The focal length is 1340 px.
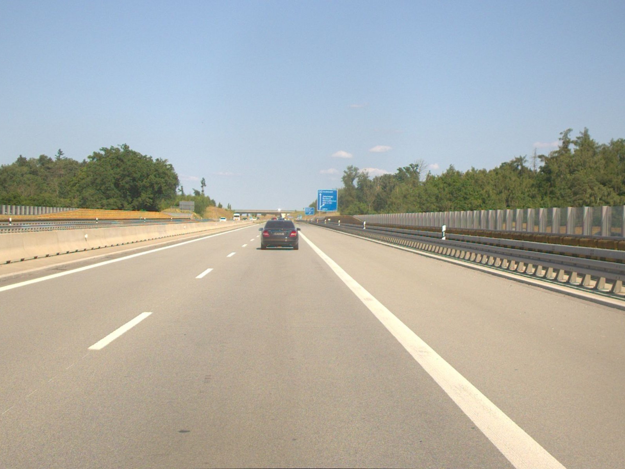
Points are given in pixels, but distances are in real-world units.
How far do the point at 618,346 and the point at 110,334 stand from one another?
6.35 meters

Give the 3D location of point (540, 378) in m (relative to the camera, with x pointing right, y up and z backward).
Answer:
(2.17, -1.36, -12.75)

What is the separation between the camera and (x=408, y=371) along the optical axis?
13289mm

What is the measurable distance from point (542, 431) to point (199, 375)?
4.24 metres

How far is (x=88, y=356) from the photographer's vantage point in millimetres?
14558

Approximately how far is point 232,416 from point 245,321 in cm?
908

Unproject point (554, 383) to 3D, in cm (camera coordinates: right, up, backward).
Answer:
(223, -137, -1237)

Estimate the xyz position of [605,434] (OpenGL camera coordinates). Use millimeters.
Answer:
(2087, -1414, -9550)

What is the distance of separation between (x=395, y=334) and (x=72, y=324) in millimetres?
4611

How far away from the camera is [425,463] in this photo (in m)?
8.36

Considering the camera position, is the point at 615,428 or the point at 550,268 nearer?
the point at 615,428

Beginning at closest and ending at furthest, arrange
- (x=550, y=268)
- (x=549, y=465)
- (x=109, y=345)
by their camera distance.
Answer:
1. (x=549, y=465)
2. (x=109, y=345)
3. (x=550, y=268)

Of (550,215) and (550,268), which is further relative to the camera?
(550,215)

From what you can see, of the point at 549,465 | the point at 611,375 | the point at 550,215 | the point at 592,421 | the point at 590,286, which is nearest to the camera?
the point at 549,465

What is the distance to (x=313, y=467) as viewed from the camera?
8.23 metres

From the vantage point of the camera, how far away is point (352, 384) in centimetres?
1233

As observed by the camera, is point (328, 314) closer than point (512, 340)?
No

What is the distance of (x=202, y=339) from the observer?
1666cm

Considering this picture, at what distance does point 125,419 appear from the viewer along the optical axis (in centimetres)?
1016

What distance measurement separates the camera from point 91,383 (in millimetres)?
12220

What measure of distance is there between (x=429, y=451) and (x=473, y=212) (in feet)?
163

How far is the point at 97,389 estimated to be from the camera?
38.7 feet

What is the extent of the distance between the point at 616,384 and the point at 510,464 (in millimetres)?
4218
